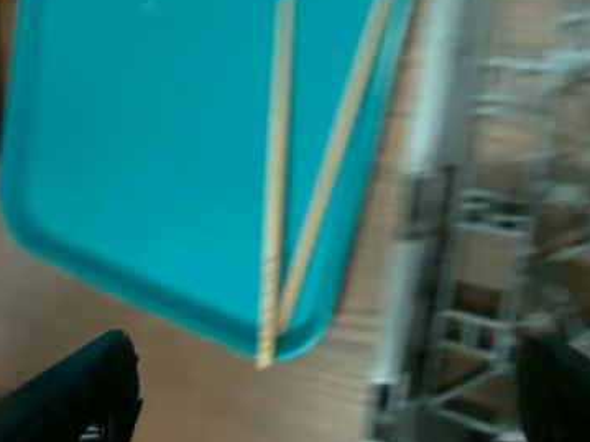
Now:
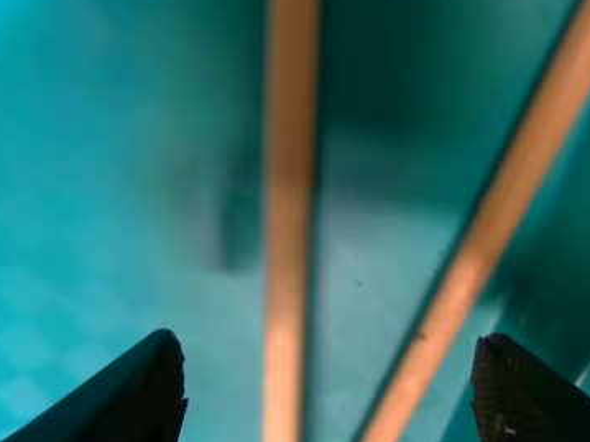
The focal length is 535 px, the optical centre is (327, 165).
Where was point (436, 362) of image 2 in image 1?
[324, 209]
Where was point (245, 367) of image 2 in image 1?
[268, 217]
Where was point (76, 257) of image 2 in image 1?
[221, 176]
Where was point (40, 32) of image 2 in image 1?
[222, 106]
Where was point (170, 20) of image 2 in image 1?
[254, 102]
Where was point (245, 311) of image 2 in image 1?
[269, 194]
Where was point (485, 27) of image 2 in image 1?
[329, 102]
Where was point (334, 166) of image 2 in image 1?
[294, 142]
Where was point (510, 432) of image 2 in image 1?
on the gripper
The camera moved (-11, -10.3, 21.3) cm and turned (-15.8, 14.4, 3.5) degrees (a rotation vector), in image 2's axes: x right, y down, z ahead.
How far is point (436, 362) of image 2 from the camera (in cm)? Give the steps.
Same point in image 1: (324, 209)
Lens distortion: small
With the camera's turn undone = (324, 209) rotated by (15.8, -14.4, -3.5) degrees = (183, 63)
Shift in y = 63 - 362 = -299 px
Pixels from centre = 63 - 165 = -102 px
Depth = (focal length × move down - pixels from centre × move ahead) / shift = (535 × (-10.3) - (-102) × 21.3) / (-299) = (-5510.5 - (-2172.6)) / (-299) = -3337.9 / (-299) = 11.2 cm
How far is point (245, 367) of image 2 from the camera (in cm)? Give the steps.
Same point in image 1: (268, 217)
Lens distortion: small
With the camera's turn undone = (268, 217) rotated by (15.8, -14.4, -3.5) degrees = (122, 74)
Shift in y = 74 - 367 = -293 px
Pixels from centre = 74 - 165 = -91 px
Depth = (focal length × move down - pixels from centre × move ahead) / shift = (535 × (-10.3) - (-91) × 21.3) / (-293) = (-5510.5 - (-1938.3)) / (-293) = -3572.2 / (-293) = 12.2 cm
